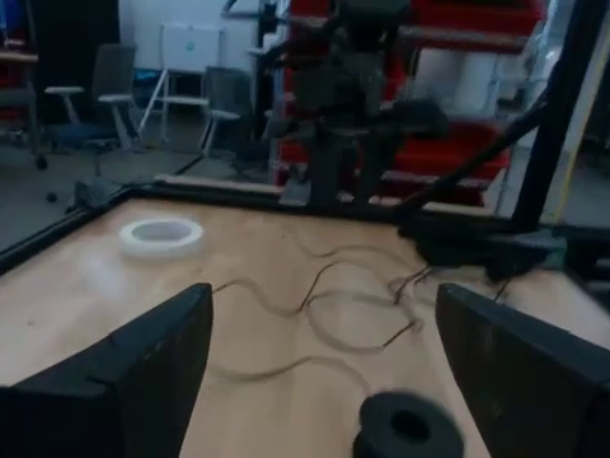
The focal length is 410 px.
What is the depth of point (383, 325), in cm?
43.4
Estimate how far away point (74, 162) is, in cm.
393.0
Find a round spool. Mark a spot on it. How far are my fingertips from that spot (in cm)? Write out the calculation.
Where the fingertips would meet: pixel (332, 305), depth: about 11.0 cm
Round spool: pixel (408, 426), depth: about 26.7 cm
Forward = object depth - fingertip depth = 26.7 - 11.0 = 15.7 cm
Right of the fingertips: about 6.5 cm
Down from the fingertips: about 10.7 cm
Total distance = sqrt(forward^2 + right^2 + down^2) = sqrt(15.7^2 + 6.5^2 + 10.7^2) = 20.1 cm
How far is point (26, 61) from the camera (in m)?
3.186
